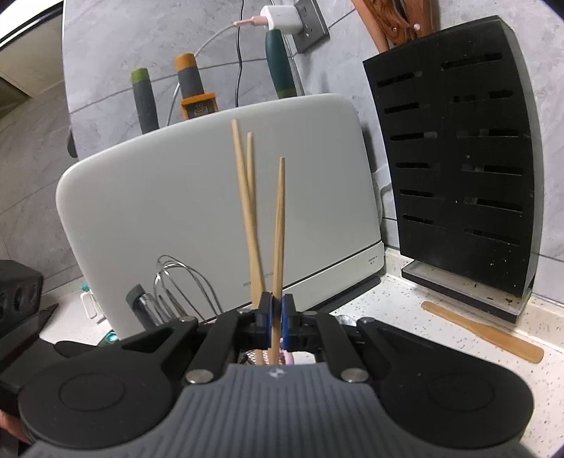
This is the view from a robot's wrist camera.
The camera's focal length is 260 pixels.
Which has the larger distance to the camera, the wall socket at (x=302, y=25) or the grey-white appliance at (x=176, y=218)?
The wall socket.

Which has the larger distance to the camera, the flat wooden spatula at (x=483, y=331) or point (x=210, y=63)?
Point (x=210, y=63).

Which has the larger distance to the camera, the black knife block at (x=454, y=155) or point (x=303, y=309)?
Point (x=303, y=309).

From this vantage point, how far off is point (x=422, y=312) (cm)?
~27.9cm.

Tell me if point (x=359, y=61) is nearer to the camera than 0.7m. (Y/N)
Y.

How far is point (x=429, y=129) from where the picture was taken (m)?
~0.192m.

